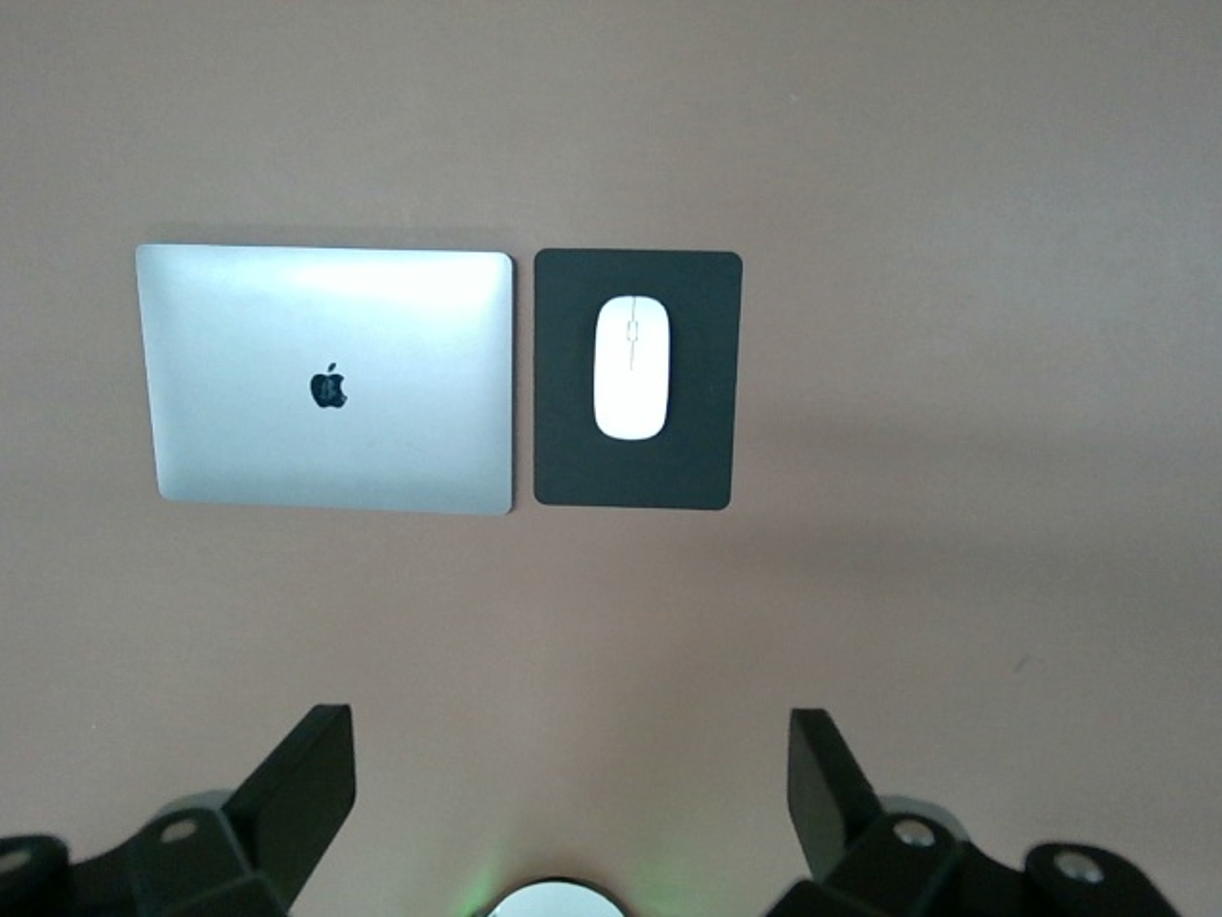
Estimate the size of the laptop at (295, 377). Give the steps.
True size: about 30.3 cm
Endpoints: (148, 374), (511, 383)
Size in the image = sqrt((511 - 148)^2 + (383 - 374)^2) = 363 px
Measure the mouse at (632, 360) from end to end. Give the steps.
True size: about 11.3 cm
Endpoints: (632, 297), (632, 440)
Size in the image = 440 - 297 = 143 px
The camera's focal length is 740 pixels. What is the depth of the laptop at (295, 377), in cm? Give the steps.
Depth = focal length * true size / size in the image = 740 * 30.3 / 363 = 61.8 cm
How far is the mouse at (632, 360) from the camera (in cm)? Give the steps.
Depth = focal length * true size / size in the image = 740 * 11.3 / 143 = 58.5 cm
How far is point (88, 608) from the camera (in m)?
0.66
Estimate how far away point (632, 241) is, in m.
0.58
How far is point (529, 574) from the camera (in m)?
0.64
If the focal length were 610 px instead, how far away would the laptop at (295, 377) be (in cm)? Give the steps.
Depth = focal length * true size / size in the image = 610 * 30.3 / 363 = 50.9 cm
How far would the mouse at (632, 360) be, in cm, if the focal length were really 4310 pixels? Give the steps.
Depth = focal length * true size / size in the image = 4310 * 11.3 / 143 = 340.6 cm
